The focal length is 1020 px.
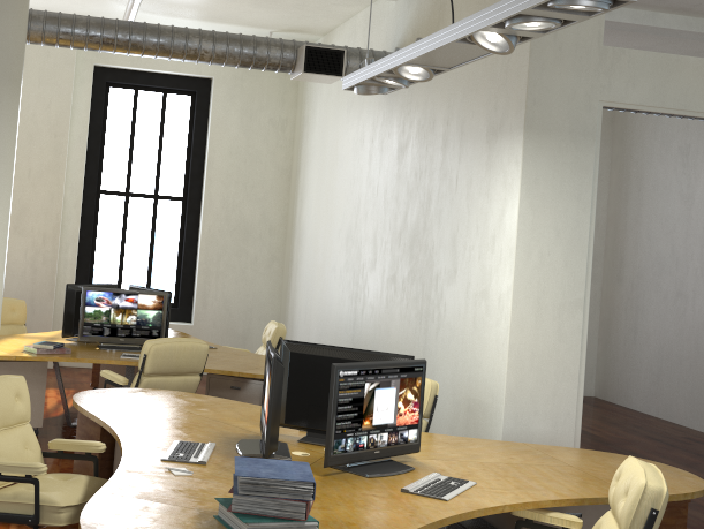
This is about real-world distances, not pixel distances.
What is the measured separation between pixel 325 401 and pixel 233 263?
309 inches

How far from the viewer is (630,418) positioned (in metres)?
13.3

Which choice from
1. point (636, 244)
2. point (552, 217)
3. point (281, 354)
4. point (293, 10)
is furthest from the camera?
point (636, 244)

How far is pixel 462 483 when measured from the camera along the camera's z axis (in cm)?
521

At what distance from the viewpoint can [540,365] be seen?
7258 millimetres

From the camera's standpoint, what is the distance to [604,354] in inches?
590

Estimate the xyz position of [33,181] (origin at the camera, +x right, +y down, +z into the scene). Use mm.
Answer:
(-4021, -1042, 12558)

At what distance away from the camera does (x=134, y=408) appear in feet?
21.0

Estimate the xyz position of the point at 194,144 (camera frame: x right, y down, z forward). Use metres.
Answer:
(-2.13, -1.61, 13.55)

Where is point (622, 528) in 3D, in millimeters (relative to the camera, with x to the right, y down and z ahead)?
(1127, 1106, 4534)

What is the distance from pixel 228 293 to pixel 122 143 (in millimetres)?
8220

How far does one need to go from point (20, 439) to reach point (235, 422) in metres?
1.38

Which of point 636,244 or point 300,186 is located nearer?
point 300,186

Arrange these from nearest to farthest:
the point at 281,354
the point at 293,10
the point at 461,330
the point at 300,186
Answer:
the point at 281,354 → the point at 461,330 → the point at 293,10 → the point at 300,186

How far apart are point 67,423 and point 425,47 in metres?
5.66

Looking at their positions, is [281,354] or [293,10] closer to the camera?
[281,354]

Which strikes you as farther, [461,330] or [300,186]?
[300,186]

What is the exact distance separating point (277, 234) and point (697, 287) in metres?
5.29

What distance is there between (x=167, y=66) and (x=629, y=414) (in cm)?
750

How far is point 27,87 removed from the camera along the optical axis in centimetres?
1248

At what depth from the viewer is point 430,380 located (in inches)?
284

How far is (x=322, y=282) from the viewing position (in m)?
11.9

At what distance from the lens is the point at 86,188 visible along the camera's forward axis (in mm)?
13164
